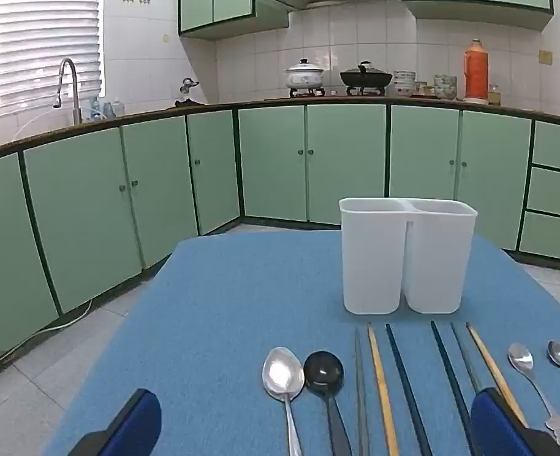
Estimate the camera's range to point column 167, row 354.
37.2 centimetres
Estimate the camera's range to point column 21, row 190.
117.2 centimetres
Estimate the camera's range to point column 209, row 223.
219.3 centimetres
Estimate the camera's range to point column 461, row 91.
190.1 centimetres
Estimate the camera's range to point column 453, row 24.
195.4 centimetres
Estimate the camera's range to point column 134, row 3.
202.9 centimetres
